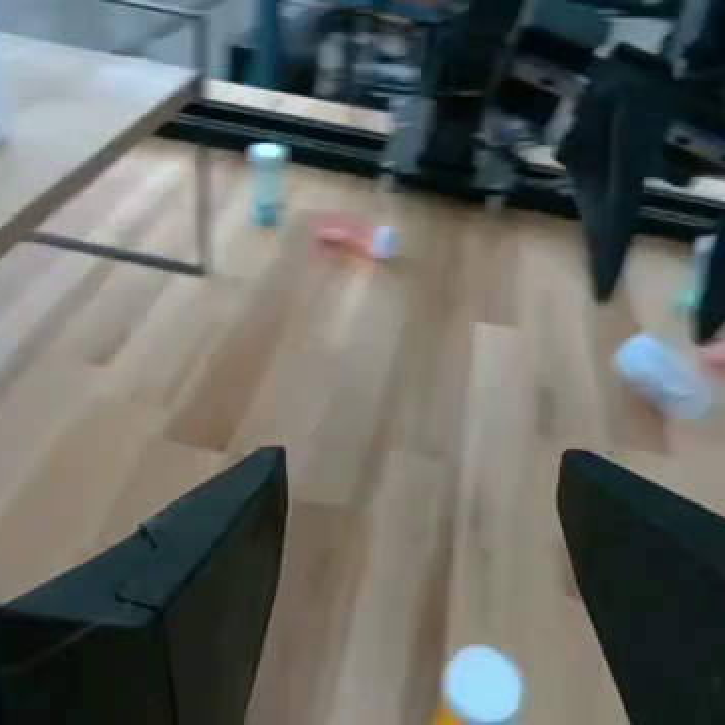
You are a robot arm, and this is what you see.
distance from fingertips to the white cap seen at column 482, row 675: 0.15 metres
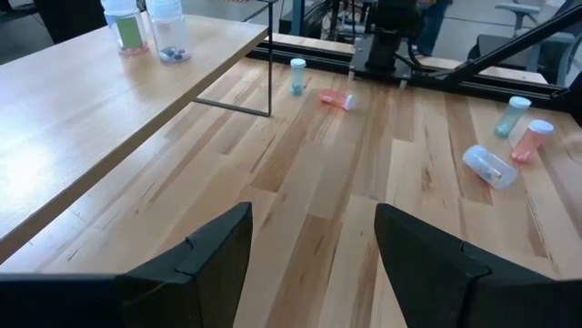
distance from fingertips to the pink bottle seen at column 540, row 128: 0.44 metres
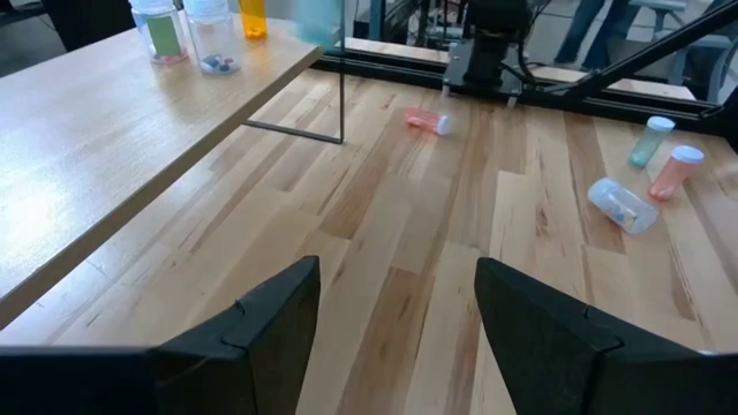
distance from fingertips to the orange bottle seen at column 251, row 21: 0.35 metres
